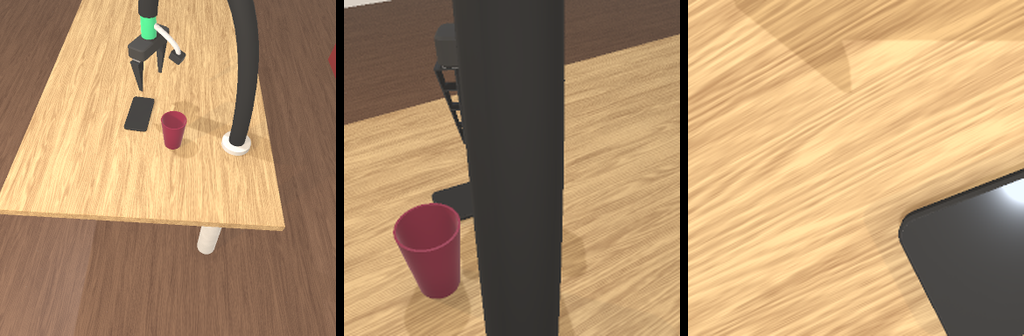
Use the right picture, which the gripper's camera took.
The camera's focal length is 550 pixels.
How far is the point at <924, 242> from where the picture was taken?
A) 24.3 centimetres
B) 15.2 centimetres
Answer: A
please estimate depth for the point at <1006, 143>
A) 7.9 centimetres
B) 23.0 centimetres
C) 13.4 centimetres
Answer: B
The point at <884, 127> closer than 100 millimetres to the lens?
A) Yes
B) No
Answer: B
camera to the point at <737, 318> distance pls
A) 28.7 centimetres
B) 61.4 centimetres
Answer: A
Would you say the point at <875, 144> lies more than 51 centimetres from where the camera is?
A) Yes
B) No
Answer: B
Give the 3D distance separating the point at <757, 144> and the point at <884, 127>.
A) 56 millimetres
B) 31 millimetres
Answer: A
